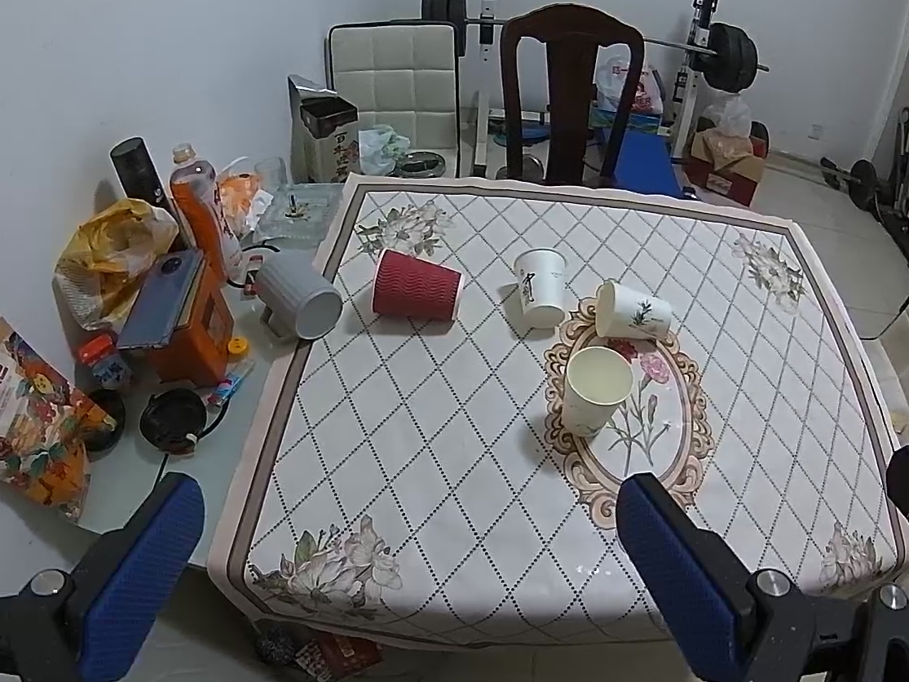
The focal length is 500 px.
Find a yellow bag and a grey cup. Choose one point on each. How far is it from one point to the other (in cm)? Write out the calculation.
Yellow bag: at (109, 258), depth ≈ 55.8 cm
Grey cup: at (295, 304), depth ≈ 61.2 cm
Difference in the image plane ≈ 25.2 cm
Depth difference = 61.2 - 55.8 = 5.4 cm
Total distance = √(difference in the image plane² + depth difference²) = √(25.2² + 5.4²) = 25.8 cm
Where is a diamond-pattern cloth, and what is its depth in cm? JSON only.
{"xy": [403, 470], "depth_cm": 53.3}
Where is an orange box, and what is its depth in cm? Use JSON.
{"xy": [180, 331], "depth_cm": 53.7}
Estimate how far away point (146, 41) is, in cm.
61.6
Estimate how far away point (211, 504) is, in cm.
51.8
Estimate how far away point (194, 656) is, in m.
0.54
